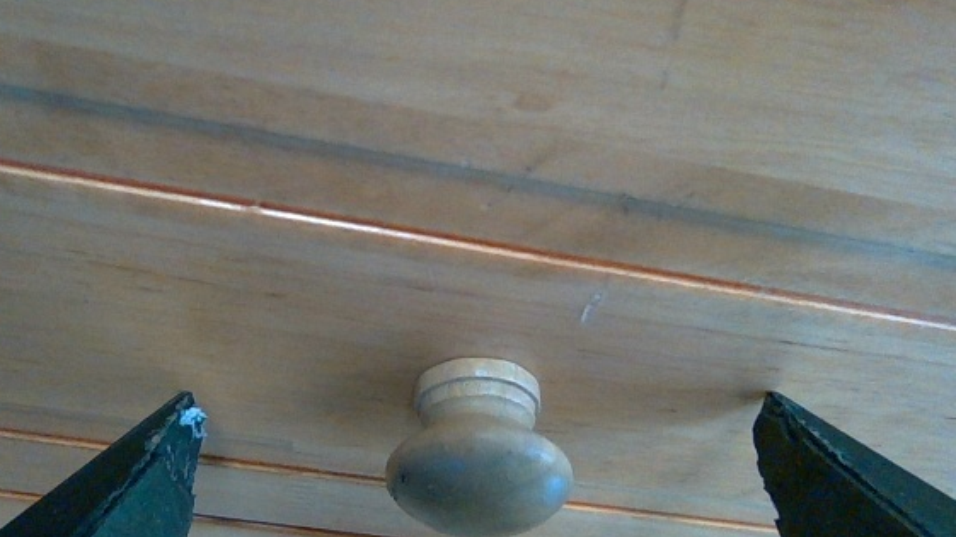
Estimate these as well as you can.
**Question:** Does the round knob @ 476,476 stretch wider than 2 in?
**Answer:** No.

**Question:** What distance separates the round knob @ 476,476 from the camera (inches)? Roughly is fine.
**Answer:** 3

